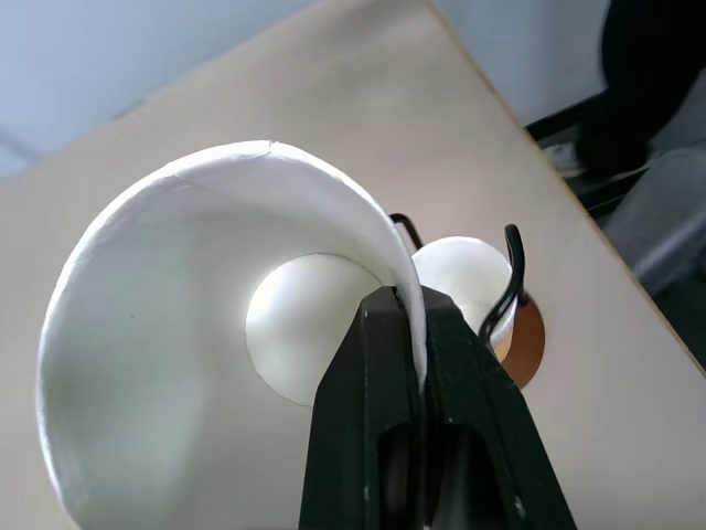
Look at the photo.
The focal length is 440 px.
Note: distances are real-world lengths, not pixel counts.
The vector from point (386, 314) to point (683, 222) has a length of 442 millimeters.
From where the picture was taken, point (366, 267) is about 123 millimeters away.
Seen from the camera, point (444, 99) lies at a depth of 446 millimeters.
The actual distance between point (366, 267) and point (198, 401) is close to 57 millimeters.
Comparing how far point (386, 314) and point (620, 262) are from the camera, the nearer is point (386, 314).
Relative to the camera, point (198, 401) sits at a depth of 111 millimeters.
